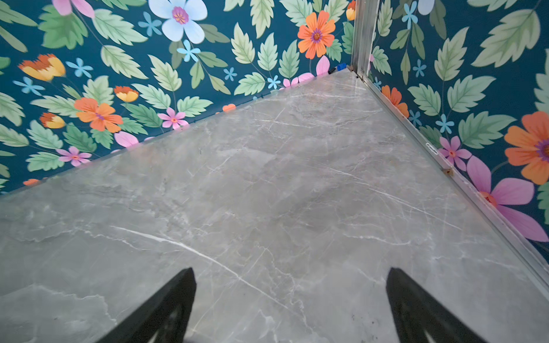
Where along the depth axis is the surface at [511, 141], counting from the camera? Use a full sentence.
Relative to the camera, the surface at [511, 141] sits at a depth of 232 mm.

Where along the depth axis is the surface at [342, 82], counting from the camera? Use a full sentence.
Relative to the camera, the surface at [342, 82] sits at a depth of 428 mm.

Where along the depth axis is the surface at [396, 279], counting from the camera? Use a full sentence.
Relative to the camera, the surface at [396, 279] sits at a depth of 84 mm.

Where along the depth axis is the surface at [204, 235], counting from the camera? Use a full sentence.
Relative to the camera, the surface at [204, 235] sits at a depth of 324 mm.

